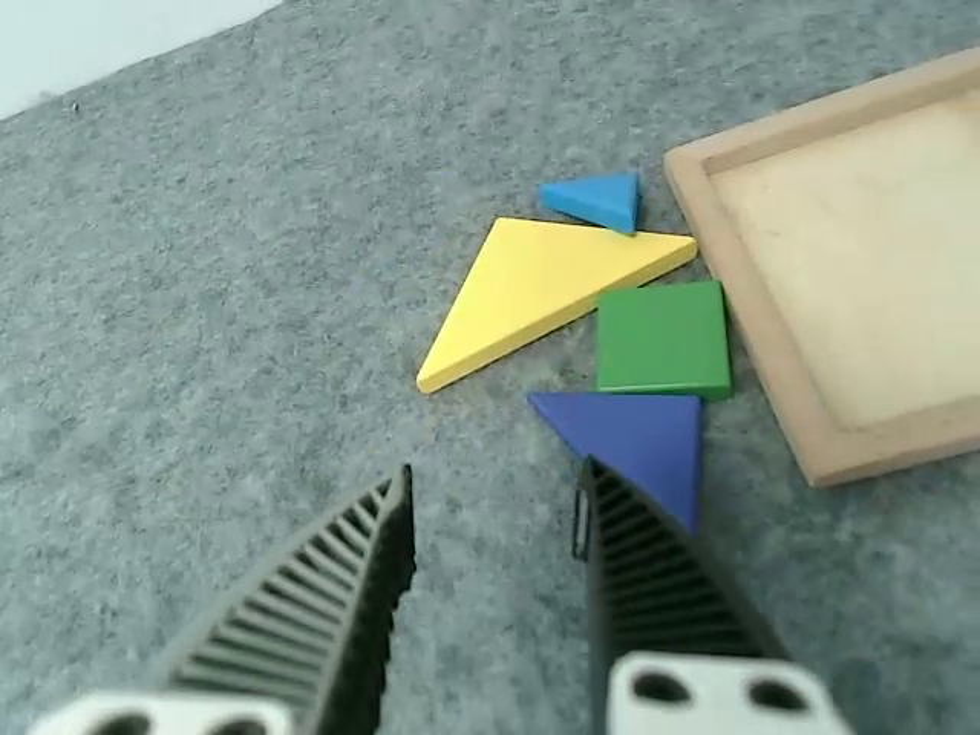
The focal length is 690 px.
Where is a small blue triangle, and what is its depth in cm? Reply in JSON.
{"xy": [594, 198], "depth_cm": 21.2}
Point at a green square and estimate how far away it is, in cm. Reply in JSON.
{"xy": [663, 336], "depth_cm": 18.3}
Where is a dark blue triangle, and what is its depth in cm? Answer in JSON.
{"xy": [636, 446], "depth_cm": 16.6}
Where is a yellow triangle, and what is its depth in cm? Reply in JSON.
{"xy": [536, 282], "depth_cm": 20.7}
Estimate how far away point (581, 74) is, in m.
0.25
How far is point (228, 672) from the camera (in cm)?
7.9
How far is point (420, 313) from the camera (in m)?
0.22
